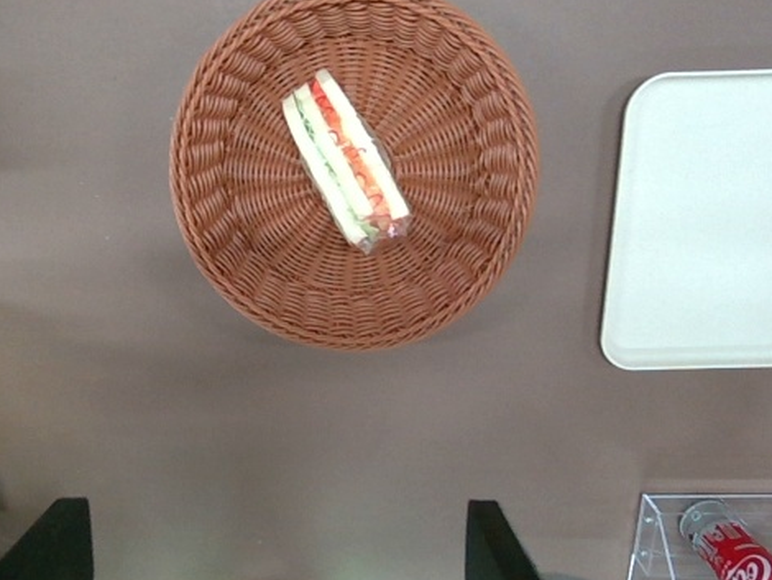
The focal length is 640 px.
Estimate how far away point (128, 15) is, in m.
0.525
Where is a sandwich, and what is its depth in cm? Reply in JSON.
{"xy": [347, 161], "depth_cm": 46.2}
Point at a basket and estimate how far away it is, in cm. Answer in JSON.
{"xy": [243, 197], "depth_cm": 55.8}
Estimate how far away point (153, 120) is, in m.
0.551
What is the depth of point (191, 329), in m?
0.612
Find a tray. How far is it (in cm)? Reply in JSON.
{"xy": [738, 214], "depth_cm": 56.1}
